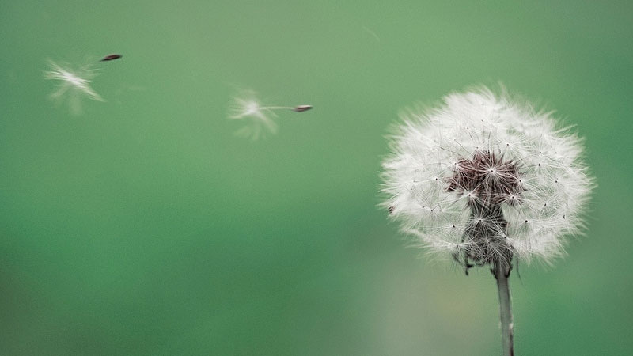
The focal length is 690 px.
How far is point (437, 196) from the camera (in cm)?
11.4
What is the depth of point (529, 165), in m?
0.114
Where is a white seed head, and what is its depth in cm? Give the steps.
Location: (487, 179)
Endpoints: (385, 159), (586, 202)
Apparent size = √((586 - 385)² + (202 - 159)²) = 206 px
Real size ≈ 3.4 cm
Distance from the camera = focal length · real size / apparent size = 690 · 3.4 / 206 = 11.4 cm
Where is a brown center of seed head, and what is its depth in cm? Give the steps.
Location: (486, 207)
Endpoints: (484, 264), (486, 150)
Apparent size = √((486 - 484)² + (264 - 150)²) = 114 px
Real size ≈ 1.8 cm
Distance from the camera = focal length · real size / apparent size = 690 · 1.8 / 114 = 10.9 cm
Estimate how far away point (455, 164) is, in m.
0.112
